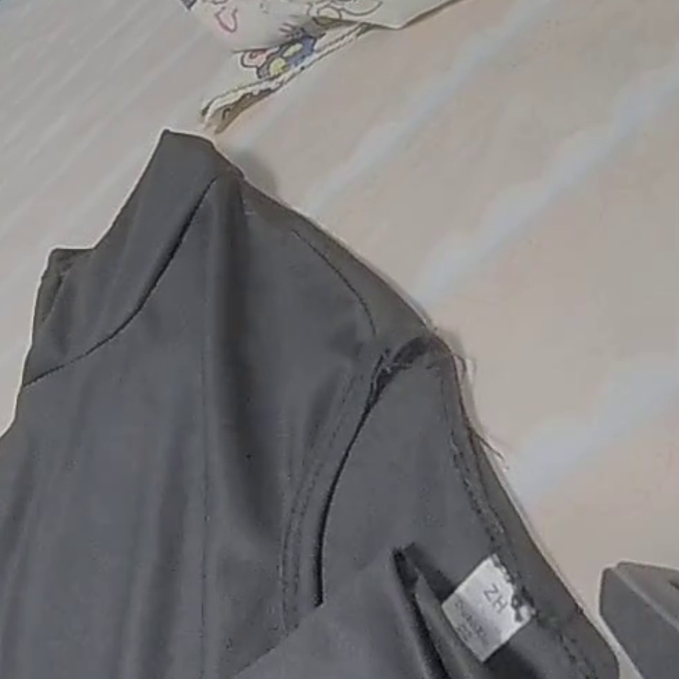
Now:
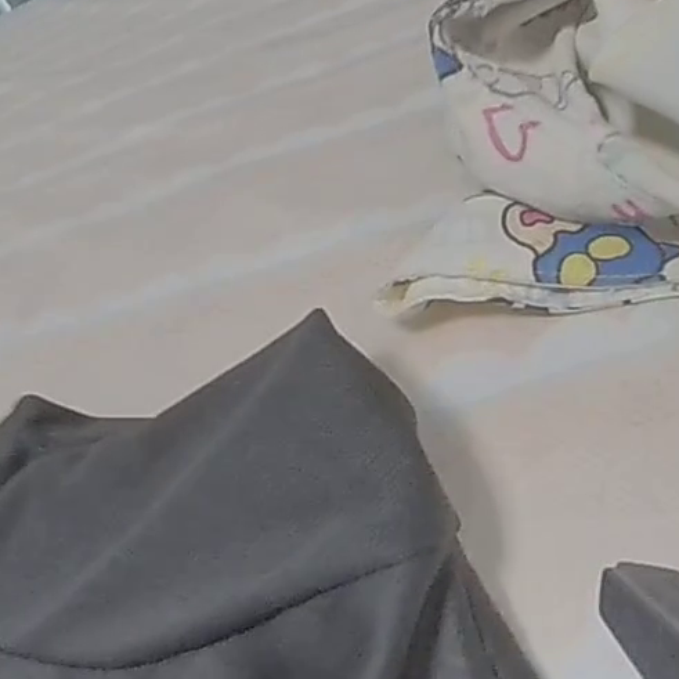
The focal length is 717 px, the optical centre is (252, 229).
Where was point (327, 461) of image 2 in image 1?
[179, 173]
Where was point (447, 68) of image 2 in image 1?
[190, 3]
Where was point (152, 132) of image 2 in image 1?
[63, 123]
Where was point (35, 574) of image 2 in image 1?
[87, 309]
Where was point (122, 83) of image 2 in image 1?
[30, 109]
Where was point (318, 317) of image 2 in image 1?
[166, 135]
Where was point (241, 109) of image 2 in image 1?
[111, 83]
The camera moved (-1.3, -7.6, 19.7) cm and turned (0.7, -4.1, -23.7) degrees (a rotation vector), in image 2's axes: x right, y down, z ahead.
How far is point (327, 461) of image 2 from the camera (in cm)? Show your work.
Same point in image 1: (179, 173)
Lens distortion: small
Without the rotation = (179, 173) rotated by (-0.7, 4.1, 23.7) degrees = (256, 168)
Parallax in y = 168 - 461 = -293 px
Pixels from centre = 168 - 229 = -61 px
Depth = (focal length * move down - pixels from centre * move ahead) / parallax = (717 * (-7.6) - (-61) * 19.7) / (-293) = (-5449.2 - (-1201.7)) / (-293) = -4247.5 / (-293) = 14.5 cm
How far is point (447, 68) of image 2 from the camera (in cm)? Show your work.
Same point in image 1: (190, 3)
Lens distortion: small
Without the rotation = (190, 3) rotated by (-0.7, 4.1, 23.7) degrees = (334, 17)
Parallax in x = 334 - 447 = -113 px
Pixels from centre = 334 - 252 = 82 px
Depth = (focal length * move right - pixels from centre * move ahead) / parallax = (717 * (-1.3) - 82 * 19.7) / (-113) = (-932.1 - 1615.4) / (-113) = -2547.5 / (-113) = 22.5 cm
